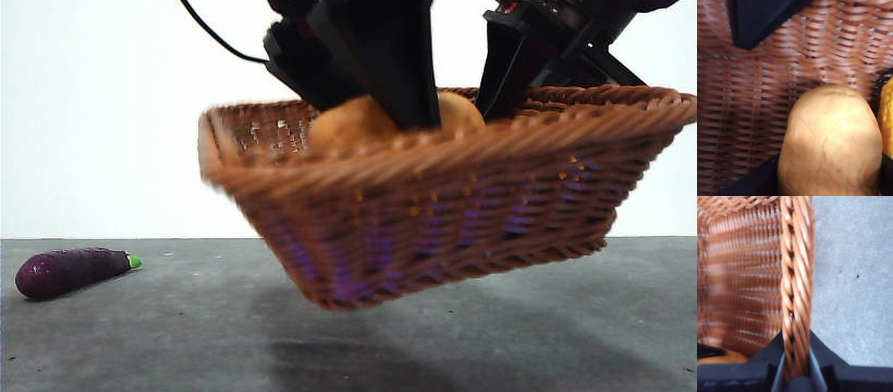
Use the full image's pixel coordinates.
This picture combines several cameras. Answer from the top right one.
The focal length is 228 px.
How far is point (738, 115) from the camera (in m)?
0.174
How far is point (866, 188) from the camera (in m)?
0.101
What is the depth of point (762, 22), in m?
0.099
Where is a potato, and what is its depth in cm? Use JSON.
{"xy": [829, 164], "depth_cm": 9.7}
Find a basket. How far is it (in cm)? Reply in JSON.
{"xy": [724, 104], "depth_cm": 17.3}
